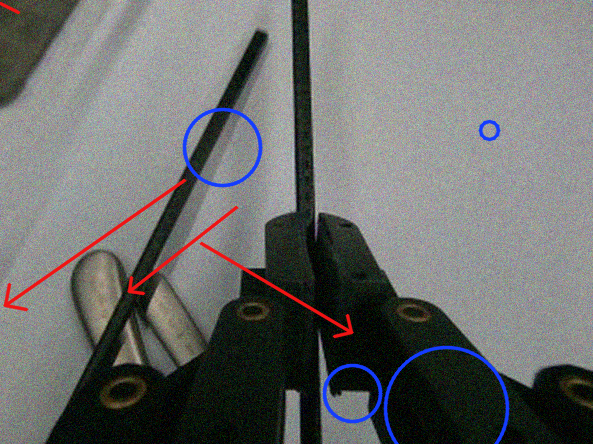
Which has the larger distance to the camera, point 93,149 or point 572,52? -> point 572,52
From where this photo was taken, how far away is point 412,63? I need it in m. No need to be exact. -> 0.20m
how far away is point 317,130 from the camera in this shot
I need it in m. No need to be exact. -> 0.18m
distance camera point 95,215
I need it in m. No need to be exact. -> 0.15m
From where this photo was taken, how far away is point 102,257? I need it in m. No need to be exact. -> 0.14m
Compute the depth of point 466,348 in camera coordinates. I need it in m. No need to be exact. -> 0.06m
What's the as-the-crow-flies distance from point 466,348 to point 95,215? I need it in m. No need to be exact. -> 0.14m
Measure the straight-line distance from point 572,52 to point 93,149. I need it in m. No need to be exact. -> 0.23m
